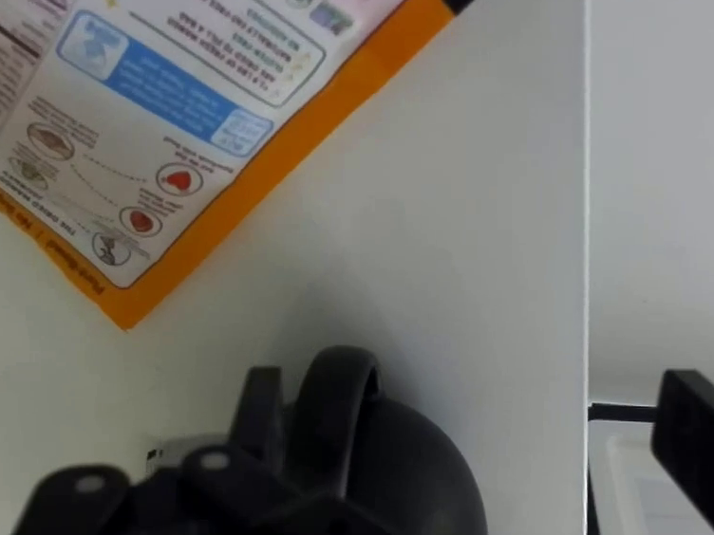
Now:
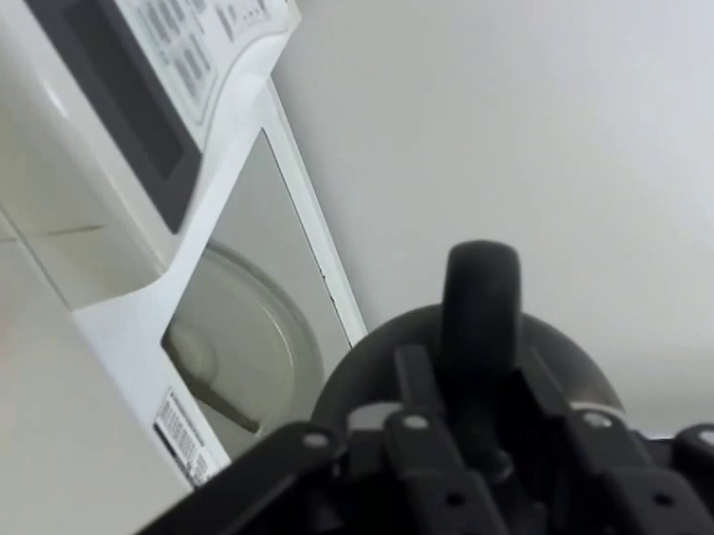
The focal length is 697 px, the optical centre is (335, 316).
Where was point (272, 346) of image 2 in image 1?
hidden
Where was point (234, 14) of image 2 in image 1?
out of view
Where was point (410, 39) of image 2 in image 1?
out of view
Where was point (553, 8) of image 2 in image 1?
out of view
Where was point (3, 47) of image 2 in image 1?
out of view
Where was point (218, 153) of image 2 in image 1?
out of view
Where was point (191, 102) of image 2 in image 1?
out of view
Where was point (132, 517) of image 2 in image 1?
[496, 272]
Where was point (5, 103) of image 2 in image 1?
out of view
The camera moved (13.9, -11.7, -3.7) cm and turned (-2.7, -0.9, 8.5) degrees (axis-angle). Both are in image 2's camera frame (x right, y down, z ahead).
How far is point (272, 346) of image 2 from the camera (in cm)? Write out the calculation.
Match in image 1: hidden, so can't triangulate
Estimated depth ~ 56.6 cm
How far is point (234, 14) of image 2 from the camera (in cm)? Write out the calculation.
Match in image 1: out of view, so can't triangulate
Estimated depth ~ 32.4 cm
